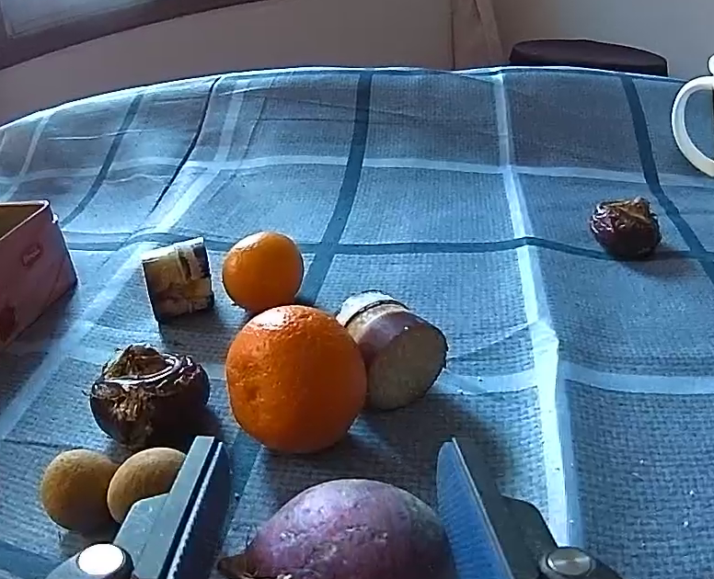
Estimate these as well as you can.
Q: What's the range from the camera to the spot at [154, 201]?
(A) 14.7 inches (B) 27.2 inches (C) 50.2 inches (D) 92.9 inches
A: A
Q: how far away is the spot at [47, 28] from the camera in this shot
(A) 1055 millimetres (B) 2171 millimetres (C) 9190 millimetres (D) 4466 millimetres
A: A
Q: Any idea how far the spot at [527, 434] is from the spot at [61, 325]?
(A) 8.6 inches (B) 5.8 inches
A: A
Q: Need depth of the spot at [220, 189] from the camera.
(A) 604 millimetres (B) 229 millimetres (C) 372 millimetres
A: C
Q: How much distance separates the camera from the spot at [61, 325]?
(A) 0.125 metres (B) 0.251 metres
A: B
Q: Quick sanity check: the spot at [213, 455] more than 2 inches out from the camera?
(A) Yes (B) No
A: A
